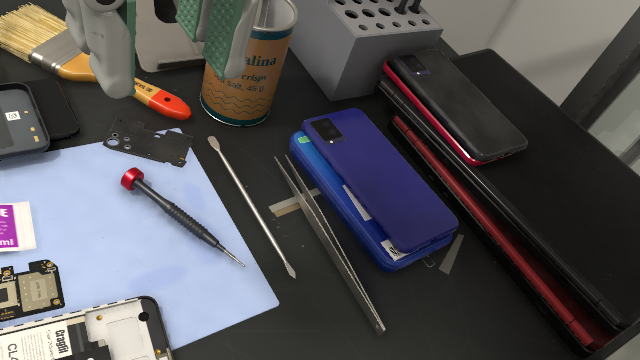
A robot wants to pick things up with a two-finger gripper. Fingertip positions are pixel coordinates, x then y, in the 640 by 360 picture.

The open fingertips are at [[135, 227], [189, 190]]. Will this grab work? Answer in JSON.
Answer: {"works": true}

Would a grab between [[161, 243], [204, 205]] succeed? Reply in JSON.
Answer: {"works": true}

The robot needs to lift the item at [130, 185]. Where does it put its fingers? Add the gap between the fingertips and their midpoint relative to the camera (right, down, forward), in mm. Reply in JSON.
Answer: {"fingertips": [[170, 236], [195, 211]], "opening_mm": 32, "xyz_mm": [-105, 34, 420]}

